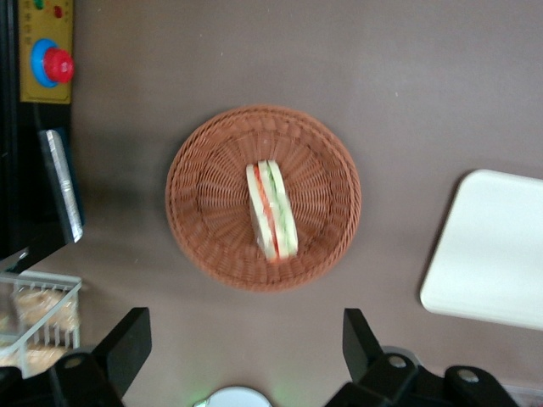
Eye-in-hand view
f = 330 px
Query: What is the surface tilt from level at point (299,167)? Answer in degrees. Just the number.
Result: 3
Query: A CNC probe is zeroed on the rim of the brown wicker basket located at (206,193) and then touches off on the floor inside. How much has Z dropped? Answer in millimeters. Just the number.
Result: 44
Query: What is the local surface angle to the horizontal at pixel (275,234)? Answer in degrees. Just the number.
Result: 42
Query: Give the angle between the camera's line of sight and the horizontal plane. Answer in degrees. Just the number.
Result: 73
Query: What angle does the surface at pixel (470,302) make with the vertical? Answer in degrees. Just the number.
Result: 89
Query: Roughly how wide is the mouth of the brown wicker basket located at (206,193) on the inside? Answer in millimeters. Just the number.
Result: 273
